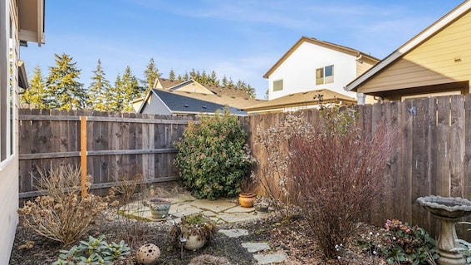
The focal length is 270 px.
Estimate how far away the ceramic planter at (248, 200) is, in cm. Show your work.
Edges: (238, 200), (255, 200)
True span ≈ 33.1 cm
Span in pixels = 255 − 238 = 17 px
Depth = focal length × true span ÷ span in pixels = 270 × 33.1 ÷ 17 = 525.7 cm
